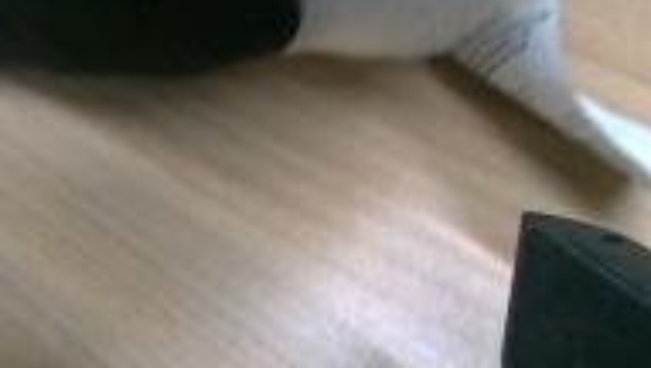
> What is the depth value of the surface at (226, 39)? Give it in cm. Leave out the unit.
10
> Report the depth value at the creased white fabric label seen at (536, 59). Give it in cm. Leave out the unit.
14
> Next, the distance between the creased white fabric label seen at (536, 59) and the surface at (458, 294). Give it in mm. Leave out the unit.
43
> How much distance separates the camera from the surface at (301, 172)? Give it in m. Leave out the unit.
0.13
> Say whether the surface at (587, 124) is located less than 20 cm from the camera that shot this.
Yes.
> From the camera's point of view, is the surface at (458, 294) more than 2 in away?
Yes.
